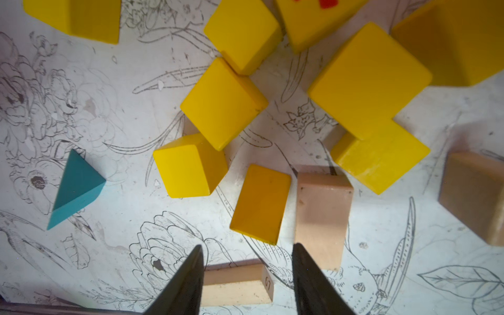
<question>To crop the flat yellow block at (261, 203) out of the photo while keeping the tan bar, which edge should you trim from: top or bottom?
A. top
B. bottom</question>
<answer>A. top</answer>
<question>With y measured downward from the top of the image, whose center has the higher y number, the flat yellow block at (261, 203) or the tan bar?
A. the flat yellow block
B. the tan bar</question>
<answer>B. the tan bar</answer>
